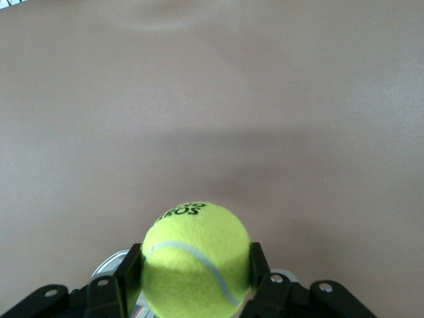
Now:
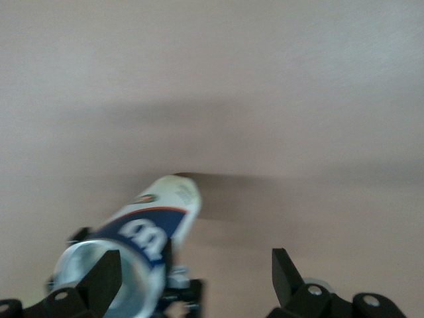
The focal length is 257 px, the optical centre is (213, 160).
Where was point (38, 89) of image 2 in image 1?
[133, 149]
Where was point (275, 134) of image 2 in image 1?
[302, 203]
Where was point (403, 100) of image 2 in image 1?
[415, 190]
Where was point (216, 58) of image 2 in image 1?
[259, 141]
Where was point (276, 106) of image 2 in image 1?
[303, 182]
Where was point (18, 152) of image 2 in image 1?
[114, 190]
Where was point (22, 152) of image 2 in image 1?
[116, 190]
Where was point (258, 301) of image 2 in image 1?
out of view
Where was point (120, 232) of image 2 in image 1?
moved
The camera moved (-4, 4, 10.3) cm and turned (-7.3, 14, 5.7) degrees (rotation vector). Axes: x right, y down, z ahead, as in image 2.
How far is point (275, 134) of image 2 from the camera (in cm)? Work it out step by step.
In image 1: (302, 203)
Lens distortion: small
Without the rotation = (302, 203) rotated by (7.3, -14, -5.7) degrees = (237, 163)
Disparity in x = 237 - 275 = -38 px
Pixels from centre = 237 - 213 = 24 px
Depth = (focal length × move right - pixels from centre × move ahead) / disparity = (257 × (-4) - 24 × 10.3) / (-38) = (-1028 - 247.2) / (-38) = -1275.2 / (-38) = 33.6 cm
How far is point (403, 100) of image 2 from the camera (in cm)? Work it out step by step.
In image 1: (415, 190)
Lens distortion: small
Without the rotation = (415, 190) rotated by (7.3, -14, -5.7) degrees = (328, 141)
Disparity in x = 328 - 403 = -75 px
Pixels from centre = 328 - 213 = 115 px
Depth = (focal length × move right - pixels from centre × move ahead) / disparity = (257 × (-4) - 115 × 10.3) / (-75) = (-1028 - 1184.5) / (-75) = -2212.5 / (-75) = 29.5 cm
